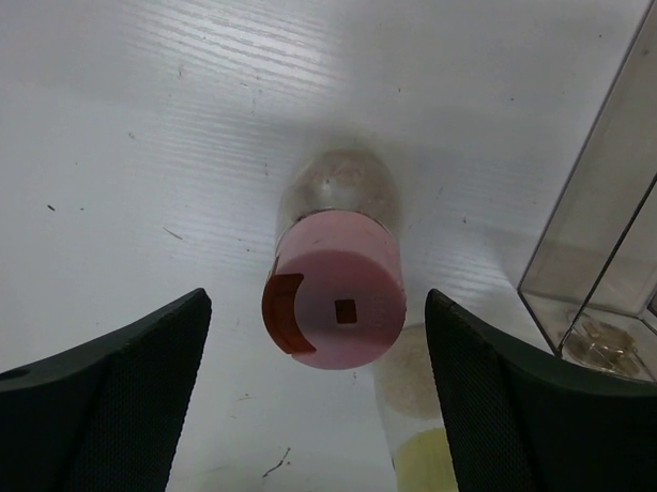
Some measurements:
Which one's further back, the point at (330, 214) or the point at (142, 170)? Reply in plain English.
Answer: Looks like the point at (142, 170).
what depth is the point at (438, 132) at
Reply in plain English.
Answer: Estimated at 0.212 m.
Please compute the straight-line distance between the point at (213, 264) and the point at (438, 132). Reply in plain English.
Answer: It comes to 0.146 m.
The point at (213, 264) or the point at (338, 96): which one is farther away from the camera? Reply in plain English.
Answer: The point at (213, 264) is the farther one.
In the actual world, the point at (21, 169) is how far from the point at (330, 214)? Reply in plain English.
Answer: ~0.191 m
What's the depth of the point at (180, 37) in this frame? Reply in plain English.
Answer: Its depth is about 0.200 m.
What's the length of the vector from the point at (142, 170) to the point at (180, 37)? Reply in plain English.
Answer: Looks like 0.072 m.
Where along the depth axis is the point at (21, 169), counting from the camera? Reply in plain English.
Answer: Close to 0.231 m.
